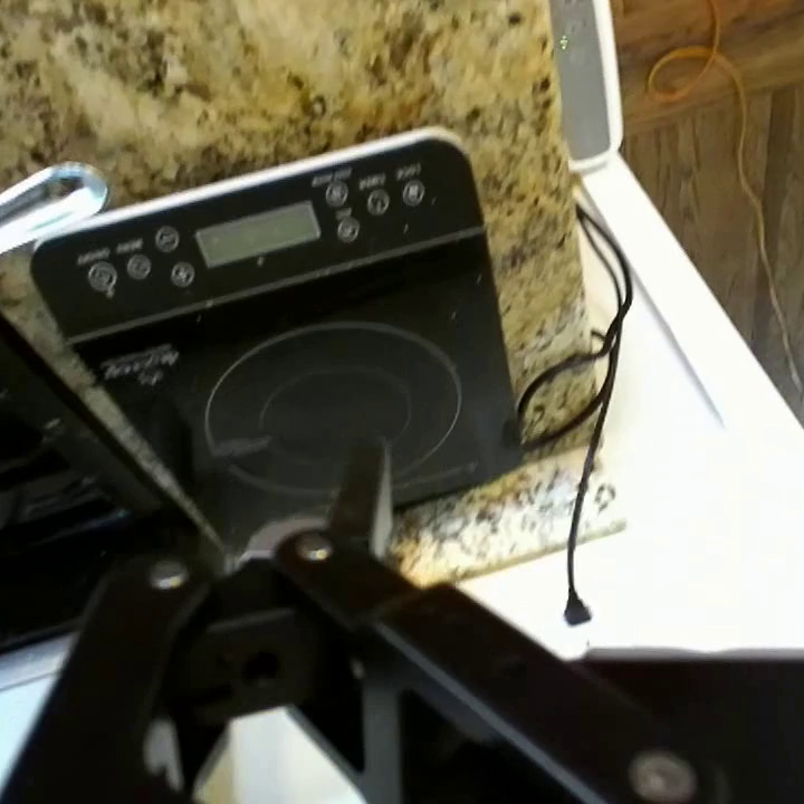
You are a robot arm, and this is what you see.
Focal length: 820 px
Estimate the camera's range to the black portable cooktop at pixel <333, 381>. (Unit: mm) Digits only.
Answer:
616
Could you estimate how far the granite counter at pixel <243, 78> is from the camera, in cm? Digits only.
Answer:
53.5
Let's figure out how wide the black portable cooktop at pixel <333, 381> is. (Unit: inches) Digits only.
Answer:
11.2
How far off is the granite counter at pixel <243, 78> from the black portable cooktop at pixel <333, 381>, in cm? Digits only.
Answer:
21.6
